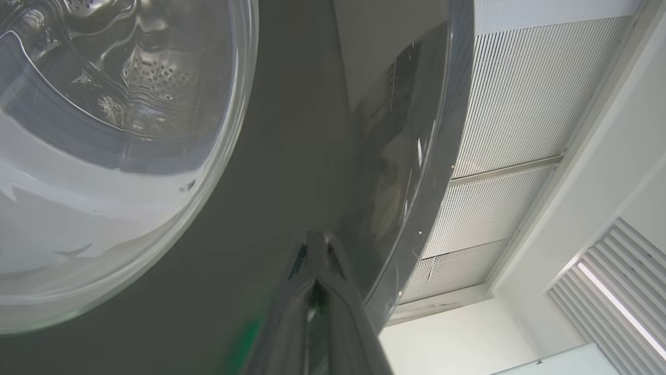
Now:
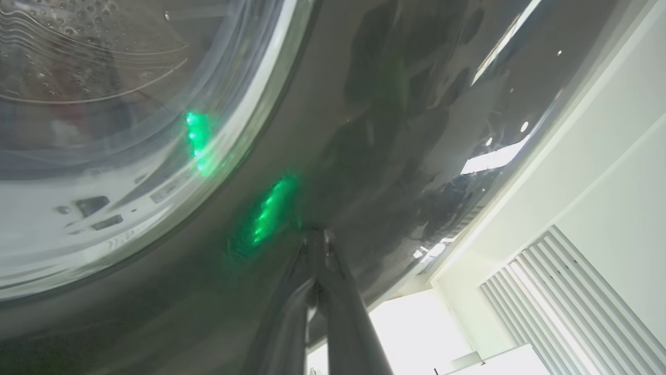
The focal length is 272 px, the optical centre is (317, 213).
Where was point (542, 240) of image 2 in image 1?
[608, 235]
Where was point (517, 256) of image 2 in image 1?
[584, 255]
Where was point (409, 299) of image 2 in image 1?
[470, 310]
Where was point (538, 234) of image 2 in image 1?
[603, 229]
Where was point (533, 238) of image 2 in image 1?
[599, 234]
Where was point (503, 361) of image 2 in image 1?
[564, 361]
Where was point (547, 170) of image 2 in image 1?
[601, 160]
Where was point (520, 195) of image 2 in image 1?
[577, 189]
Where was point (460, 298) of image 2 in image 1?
[527, 307]
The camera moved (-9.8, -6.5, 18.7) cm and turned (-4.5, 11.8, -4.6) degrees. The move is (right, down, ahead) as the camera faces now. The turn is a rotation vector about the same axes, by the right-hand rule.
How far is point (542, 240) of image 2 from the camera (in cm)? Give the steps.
In image 1: (608, 235)
Lens distortion: too large to triangulate
Estimated depth ≈ 203.0 cm
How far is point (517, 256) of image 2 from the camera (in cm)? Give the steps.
In image 1: (584, 255)
Lens distortion: too large to triangulate
Estimated depth ≈ 220.5 cm
